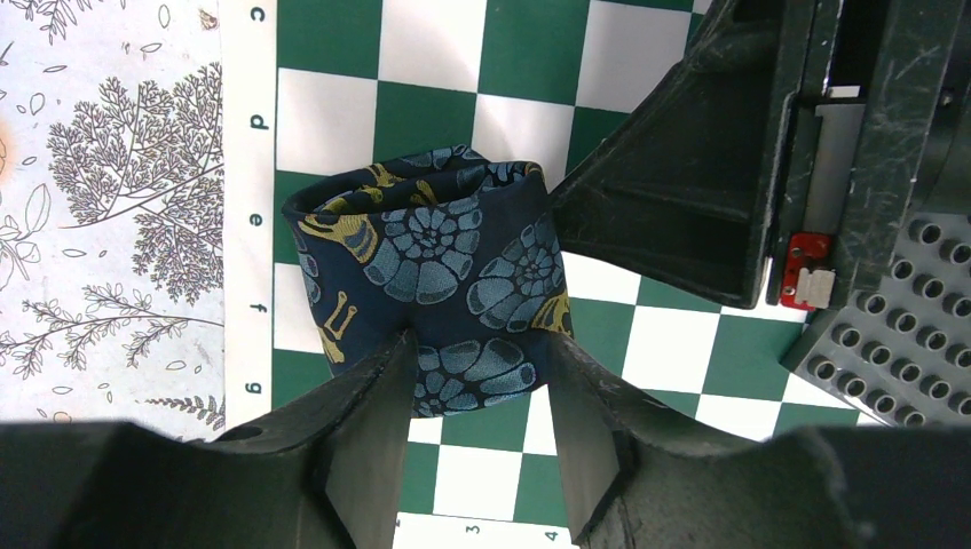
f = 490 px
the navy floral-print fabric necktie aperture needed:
7.8 cm
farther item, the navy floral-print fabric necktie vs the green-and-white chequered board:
the green-and-white chequered board
